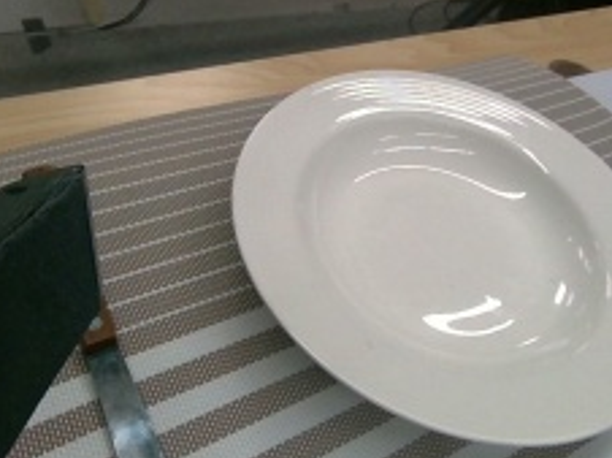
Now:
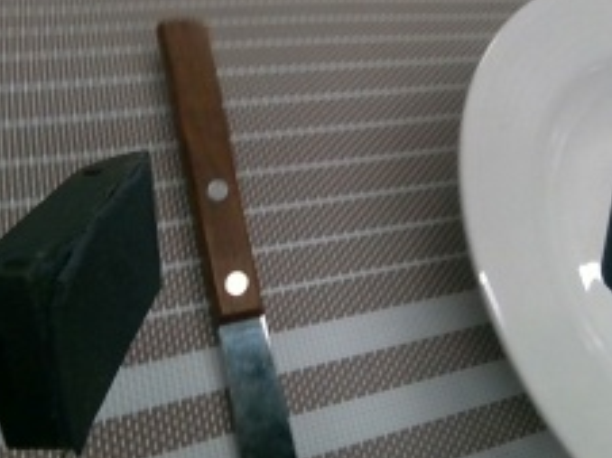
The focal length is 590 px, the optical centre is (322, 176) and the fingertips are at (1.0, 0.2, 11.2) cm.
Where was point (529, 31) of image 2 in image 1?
[280, 122]
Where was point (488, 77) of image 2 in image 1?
[250, 156]
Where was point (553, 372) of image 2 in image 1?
[311, 323]
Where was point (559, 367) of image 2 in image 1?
[316, 320]
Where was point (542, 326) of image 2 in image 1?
[302, 296]
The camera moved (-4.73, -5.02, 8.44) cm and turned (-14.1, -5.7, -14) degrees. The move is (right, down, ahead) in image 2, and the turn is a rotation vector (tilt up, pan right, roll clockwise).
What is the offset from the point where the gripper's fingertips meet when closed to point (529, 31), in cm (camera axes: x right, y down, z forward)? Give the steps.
In image 1: (280, 122)
Lens distortion: small
With the camera's turn undone = (280, 122) rotated by (14.1, 5.7, 14) degrees = (371, -31)
Shift in x = 371 − 529 = -158 px
Pixels from centre = 371 − 322 = 49 px
Depth = (focal length × move right − pixels from centre × move ahead) ÷ shift = (590 × (-4.73) − 49 × 8.44) ÷ (-158) = (-2790.7 − 413.56) ÷ (-158) = -3204.26 ÷ (-158) = 20.3 cm
Right of the camera = (x − centre x) × depth ÷ focal length = (529 − 322) × 20.3 ÷ 590 = 7.1 cm
Down from the camera = (y − centre y) × depth ÷ focal length = (31 − 176) × 20.3 ÷ 590 = -5.0 cm
From the fingertips = (right, down, depth) − fingertips = (7.1, -5.0, 20.3) − (1.0, 0.2, 11.2) = (6.1, -5.2, 9.1) cm
Between the fingers? no
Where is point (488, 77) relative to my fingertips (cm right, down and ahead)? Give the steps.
In image 1: (250, 156)
Lens distortion: small
With the camera's turn undone = (250, 156) rotated by (14.1, 5.7, 14) degrees = (332, -2)
Shift in x = 332 − 488 = -156 px
Pixels from centre = 332 − 322 = 10 px
Depth = (focal length × move right − pixels from centre × move ahead) ÷ shift = (590 × (-4.73) − 10 × 8.44) ÷ (-156) = (-2790.7 − 84.4) ÷ (-156) = -2875.1 ÷ (-156) = 18.4 cm
Right of the camera = (x − centre x) × depth ÷ focal length = (488 − 322) × 18.4 ÷ 590 = 5.2 cm
Down from the camera = (y − centre y) × depth ÷ focal length = (77 − 176) × 18.4 ÷ 590 = -3.1 cm
From the fingertips = (right, down, depth) − fingertips = (5.2, -3.1, 18.4) − (1.0, 0.2, 11.2) = (4.2, -3.3, 7.2) cm
Between the fingers? no
